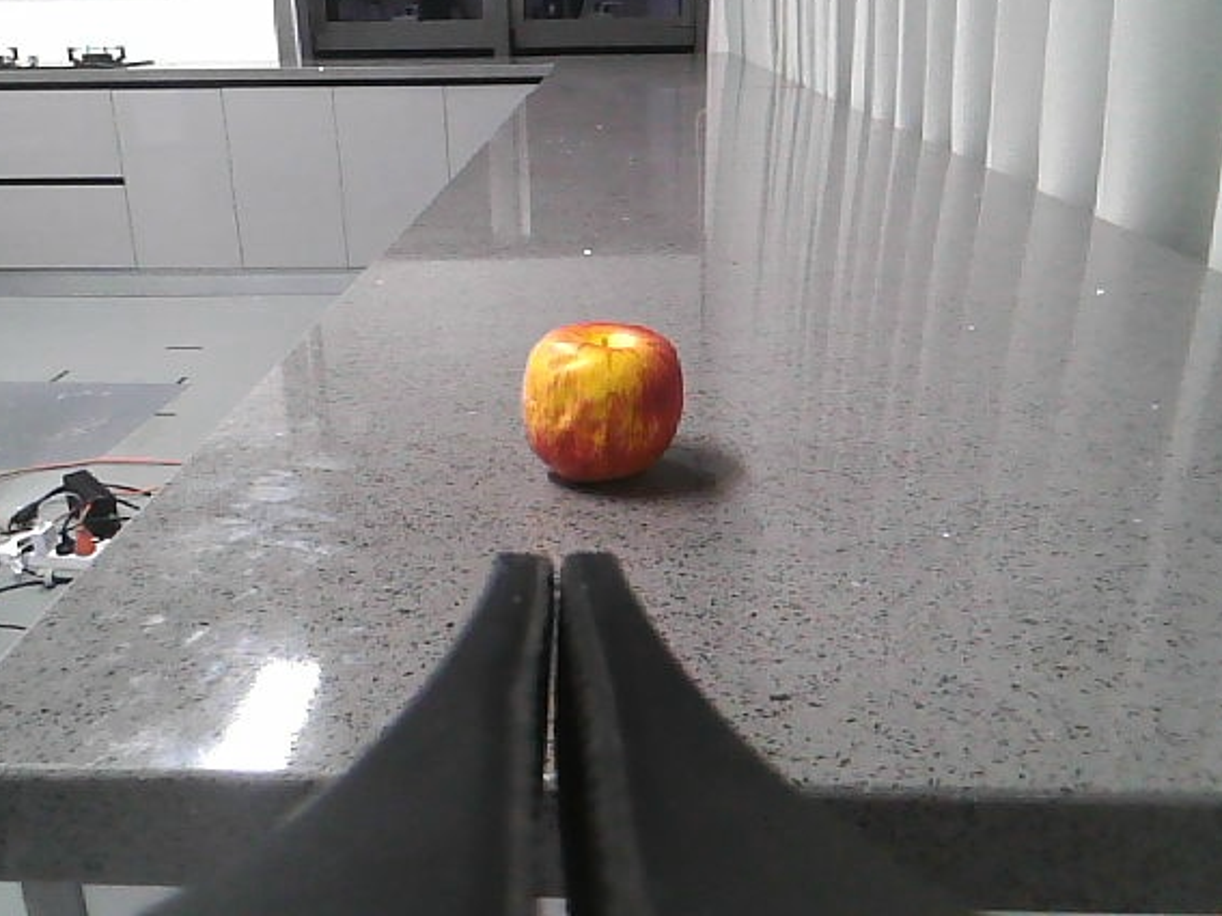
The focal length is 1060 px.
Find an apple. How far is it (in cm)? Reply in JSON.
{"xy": [604, 401], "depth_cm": 43.7}
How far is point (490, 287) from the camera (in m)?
0.811
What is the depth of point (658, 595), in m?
0.377
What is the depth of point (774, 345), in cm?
65.4
